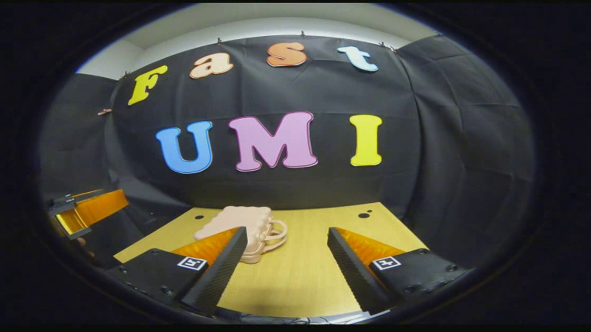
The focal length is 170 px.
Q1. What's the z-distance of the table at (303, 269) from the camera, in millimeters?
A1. 429 millimeters

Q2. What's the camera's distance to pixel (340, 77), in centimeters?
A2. 69.0 centimeters

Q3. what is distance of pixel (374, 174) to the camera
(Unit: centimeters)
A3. 78.9 centimeters

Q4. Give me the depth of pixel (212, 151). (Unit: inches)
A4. 28.3 inches

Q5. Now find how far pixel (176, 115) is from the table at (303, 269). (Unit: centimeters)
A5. 91.1 centimeters

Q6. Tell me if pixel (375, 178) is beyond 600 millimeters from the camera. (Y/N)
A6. Y

